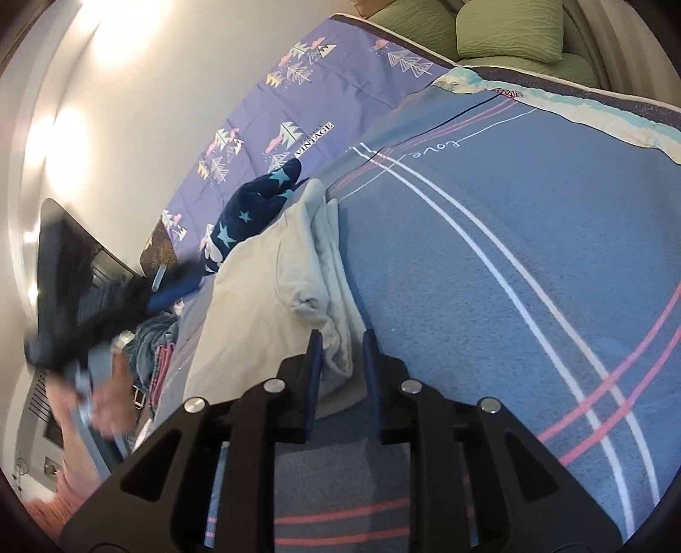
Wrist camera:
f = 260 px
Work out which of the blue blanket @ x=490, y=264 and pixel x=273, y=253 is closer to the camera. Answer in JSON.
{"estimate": "blue blanket @ x=490, y=264"}

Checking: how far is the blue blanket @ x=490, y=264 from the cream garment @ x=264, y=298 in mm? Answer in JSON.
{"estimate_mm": 174}

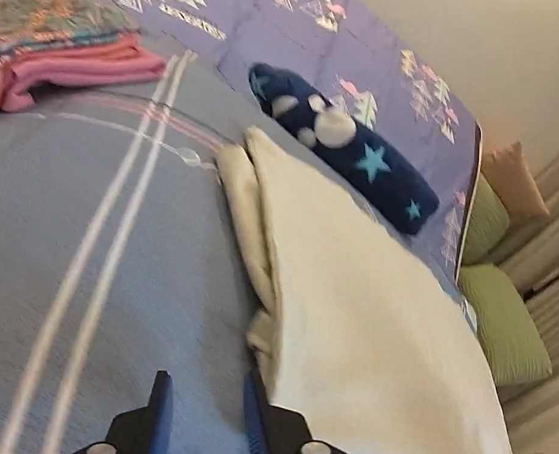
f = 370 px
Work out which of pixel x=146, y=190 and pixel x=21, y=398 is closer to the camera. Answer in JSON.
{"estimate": "pixel x=21, y=398"}

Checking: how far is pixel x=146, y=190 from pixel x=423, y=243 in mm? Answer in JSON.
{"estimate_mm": 1074}

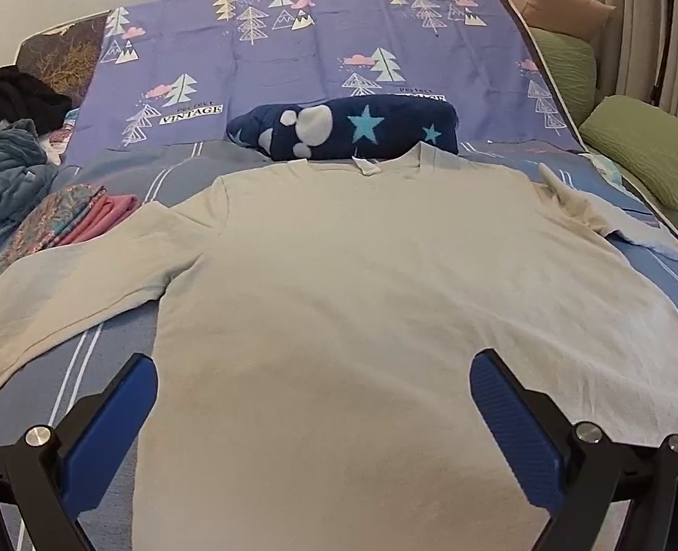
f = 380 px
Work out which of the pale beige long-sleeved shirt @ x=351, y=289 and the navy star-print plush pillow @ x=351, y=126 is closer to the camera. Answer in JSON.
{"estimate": "pale beige long-sleeved shirt"}

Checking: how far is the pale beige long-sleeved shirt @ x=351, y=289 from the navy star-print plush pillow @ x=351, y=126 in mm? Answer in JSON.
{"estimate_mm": 323}

